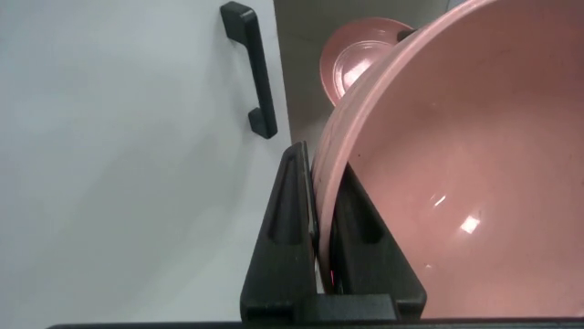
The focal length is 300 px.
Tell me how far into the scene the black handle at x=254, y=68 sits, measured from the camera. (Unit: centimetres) 19.3 cm
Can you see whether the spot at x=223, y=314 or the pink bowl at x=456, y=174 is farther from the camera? the spot at x=223, y=314
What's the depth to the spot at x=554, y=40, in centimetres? 11.9 cm
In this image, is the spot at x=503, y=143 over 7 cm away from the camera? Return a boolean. true
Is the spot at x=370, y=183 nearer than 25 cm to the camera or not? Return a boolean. true
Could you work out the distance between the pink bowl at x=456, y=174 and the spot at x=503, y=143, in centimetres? 2.8 cm
